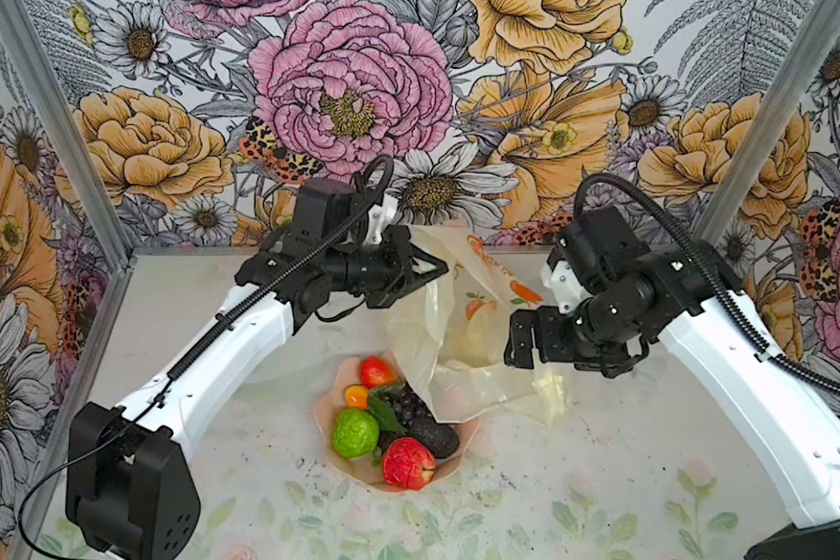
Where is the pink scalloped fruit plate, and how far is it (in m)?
(331, 399), 0.967 m
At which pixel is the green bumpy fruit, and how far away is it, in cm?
(356, 433), 87.9 cm
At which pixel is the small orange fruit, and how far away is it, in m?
(356, 398), 0.947 m
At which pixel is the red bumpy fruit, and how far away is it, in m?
(406, 464), 0.835 m
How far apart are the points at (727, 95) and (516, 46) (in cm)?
38.5
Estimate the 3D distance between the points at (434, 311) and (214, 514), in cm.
44.9
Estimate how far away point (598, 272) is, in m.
0.600
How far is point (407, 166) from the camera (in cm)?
113.9
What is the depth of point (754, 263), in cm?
112.0
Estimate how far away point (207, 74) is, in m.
0.998
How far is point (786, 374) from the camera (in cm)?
46.7
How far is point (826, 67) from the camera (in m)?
0.941
